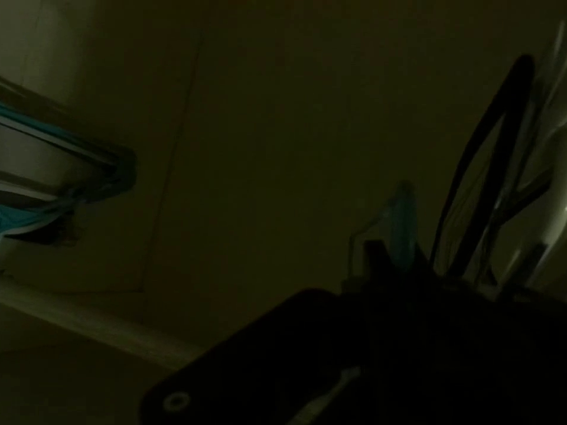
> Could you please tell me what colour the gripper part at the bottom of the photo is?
Black
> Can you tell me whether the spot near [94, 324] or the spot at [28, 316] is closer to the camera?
spot near [94, 324]
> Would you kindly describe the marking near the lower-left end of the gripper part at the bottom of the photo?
There is a small, pale, ring-shaped mark on it.
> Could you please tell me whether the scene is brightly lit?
No, it's very dark.
